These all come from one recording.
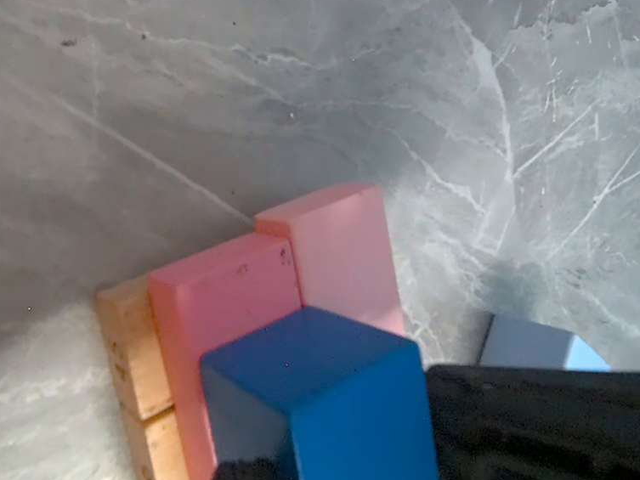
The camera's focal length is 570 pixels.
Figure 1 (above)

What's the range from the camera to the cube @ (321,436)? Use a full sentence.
The cube @ (321,436) has a depth from the camera of 9.2 cm.

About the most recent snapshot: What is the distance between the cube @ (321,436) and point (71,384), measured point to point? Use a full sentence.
Point (71,384) lies at a distance from the cube @ (321,436) of about 6.5 cm.

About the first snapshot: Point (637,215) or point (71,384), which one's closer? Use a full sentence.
Between point (637,215) and point (71,384), the nearer to the camera turns out to be point (71,384).

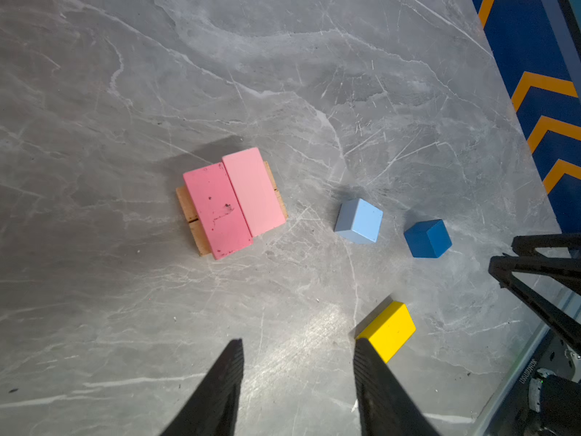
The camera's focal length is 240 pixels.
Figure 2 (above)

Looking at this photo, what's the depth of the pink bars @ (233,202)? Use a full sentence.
The picture puts the pink bars @ (233,202) at a depth of 17.9 cm.

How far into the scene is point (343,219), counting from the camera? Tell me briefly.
The range from the camera to point (343,219) is 23.3 cm.

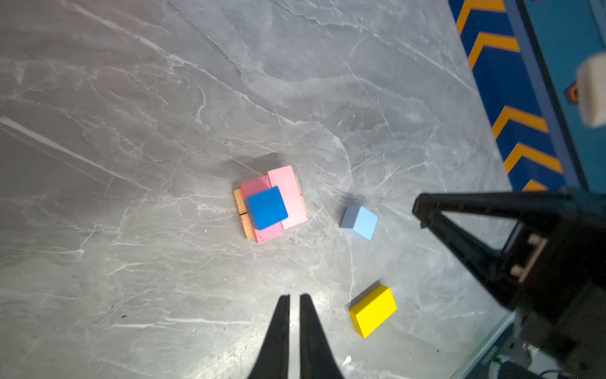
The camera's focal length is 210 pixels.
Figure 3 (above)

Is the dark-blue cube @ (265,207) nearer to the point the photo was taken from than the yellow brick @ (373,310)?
Yes.

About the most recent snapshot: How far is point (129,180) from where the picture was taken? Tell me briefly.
The camera's distance to point (129,180) comes out to 20.4 cm.

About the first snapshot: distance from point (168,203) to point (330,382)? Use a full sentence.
The actual distance between point (168,203) and point (330,382) is close to 6.4 cm.

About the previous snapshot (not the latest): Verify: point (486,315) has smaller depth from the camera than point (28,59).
No.

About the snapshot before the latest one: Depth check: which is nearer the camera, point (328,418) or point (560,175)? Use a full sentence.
Checking point (328,418) against point (560,175), the one with less depth is point (328,418).

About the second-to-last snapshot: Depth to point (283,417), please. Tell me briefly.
Looking through the camera, point (283,417) is about 20.4 cm away.

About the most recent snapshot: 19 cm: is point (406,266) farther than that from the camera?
Yes.

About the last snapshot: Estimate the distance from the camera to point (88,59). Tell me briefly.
The distance from the camera to point (88,59) is 20.5 cm.

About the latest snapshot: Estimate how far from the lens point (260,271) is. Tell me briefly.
The distance from the camera to point (260,271) is 23.8 cm.

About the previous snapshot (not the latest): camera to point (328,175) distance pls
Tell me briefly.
The camera sees point (328,175) at a depth of 24.6 cm.

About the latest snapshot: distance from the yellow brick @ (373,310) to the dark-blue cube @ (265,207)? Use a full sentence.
The yellow brick @ (373,310) and the dark-blue cube @ (265,207) are 19.6 cm apart.

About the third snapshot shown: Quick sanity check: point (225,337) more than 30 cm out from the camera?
No.

